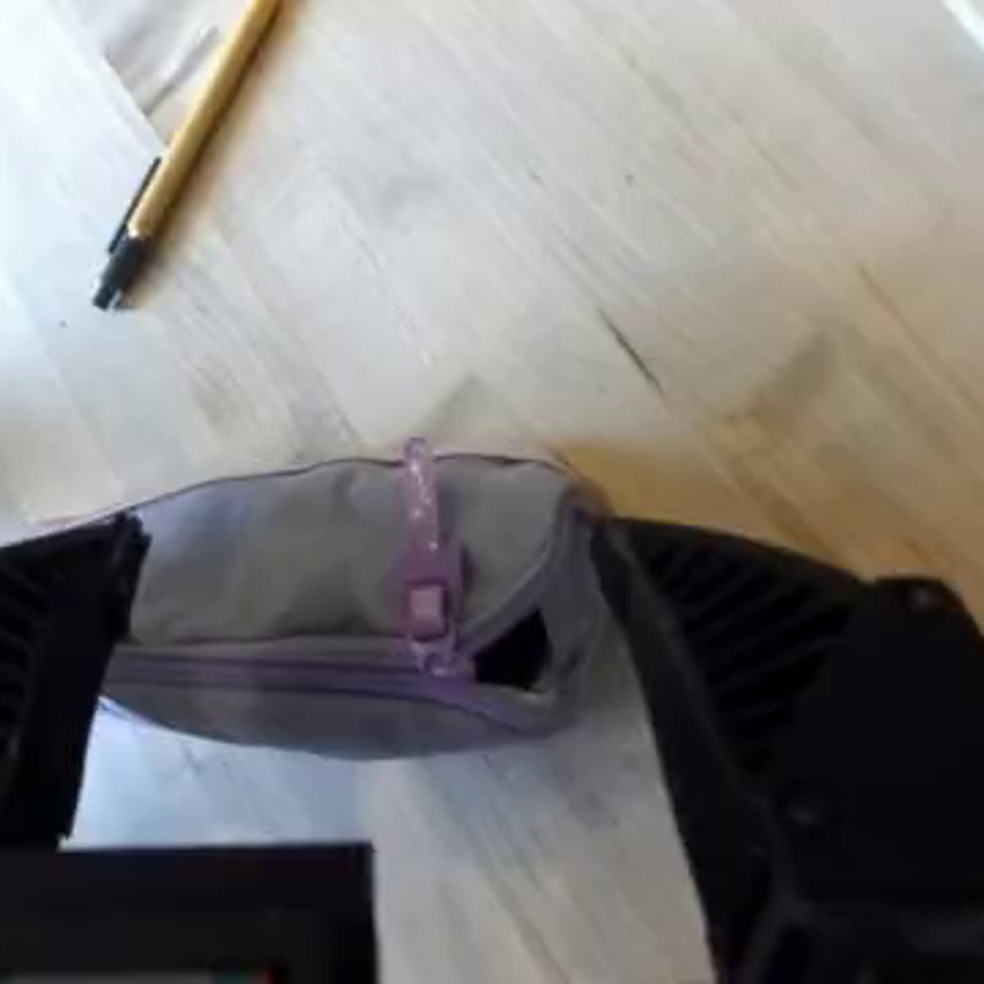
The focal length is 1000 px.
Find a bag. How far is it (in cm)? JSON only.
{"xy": [370, 616], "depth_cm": 25.4}
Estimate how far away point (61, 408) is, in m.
0.41
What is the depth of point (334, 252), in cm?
37.1
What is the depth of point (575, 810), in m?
0.31
